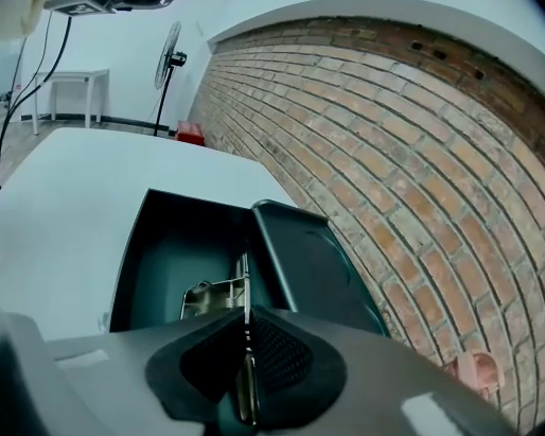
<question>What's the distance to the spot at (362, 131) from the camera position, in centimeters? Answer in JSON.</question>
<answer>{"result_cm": 42.9}</answer>
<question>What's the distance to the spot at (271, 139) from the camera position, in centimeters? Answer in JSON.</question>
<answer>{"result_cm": 70.1}</answer>
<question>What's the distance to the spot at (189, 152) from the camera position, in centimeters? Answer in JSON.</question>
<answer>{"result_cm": 36.7}</answer>
